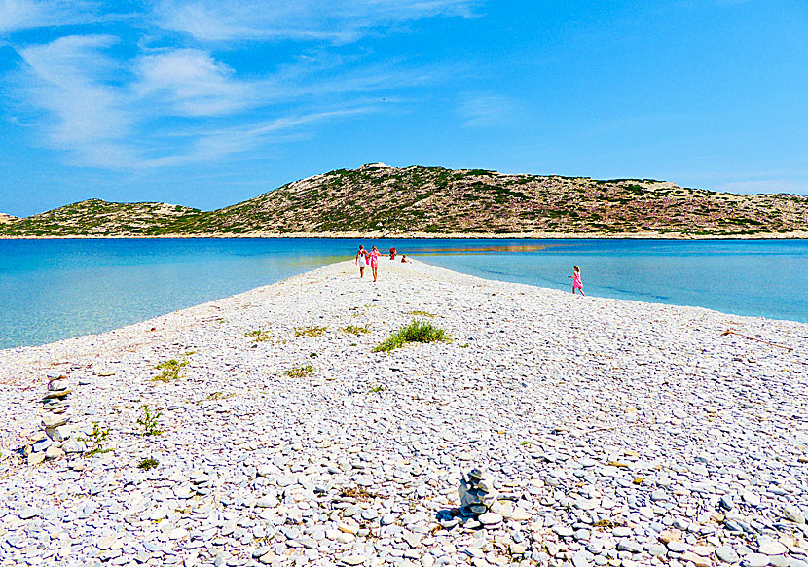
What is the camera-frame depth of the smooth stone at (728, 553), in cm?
585.5
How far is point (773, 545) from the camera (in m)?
5.96
